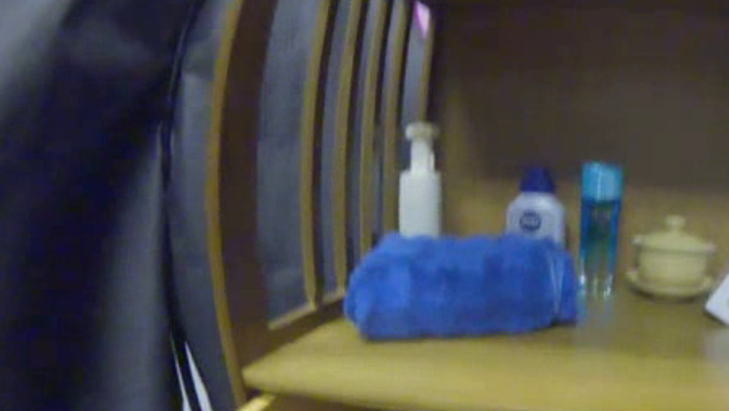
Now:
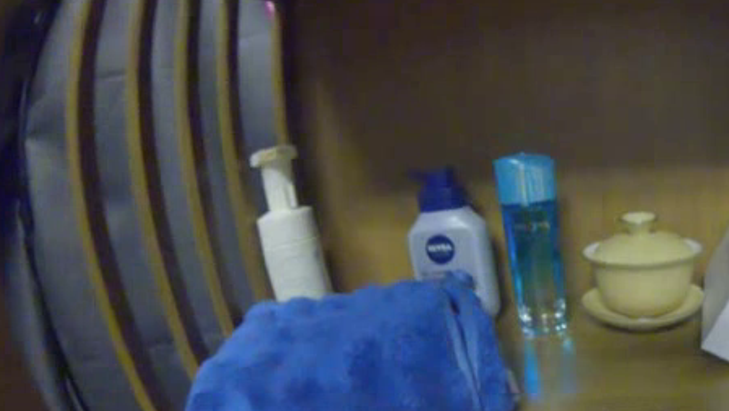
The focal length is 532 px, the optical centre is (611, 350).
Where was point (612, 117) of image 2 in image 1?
[669, 147]
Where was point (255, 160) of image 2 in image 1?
[409, 130]
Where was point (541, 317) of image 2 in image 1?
[593, 282]
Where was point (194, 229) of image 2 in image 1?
[365, 168]
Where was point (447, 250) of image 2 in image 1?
[535, 223]
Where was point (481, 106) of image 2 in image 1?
[577, 125]
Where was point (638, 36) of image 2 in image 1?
[698, 90]
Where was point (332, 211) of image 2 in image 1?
[447, 183]
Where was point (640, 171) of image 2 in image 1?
[684, 187]
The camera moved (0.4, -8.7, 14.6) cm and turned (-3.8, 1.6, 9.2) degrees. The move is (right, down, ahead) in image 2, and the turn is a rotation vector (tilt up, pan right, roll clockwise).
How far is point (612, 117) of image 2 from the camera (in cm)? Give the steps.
Same point in image 1: (669, 147)
Lens distortion: too large to triangulate
Estimated depth ≈ 39.8 cm
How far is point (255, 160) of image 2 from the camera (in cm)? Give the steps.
Same point in image 1: (409, 130)
Lens distortion: too large to triangulate
Estimated depth ≈ 29.8 cm
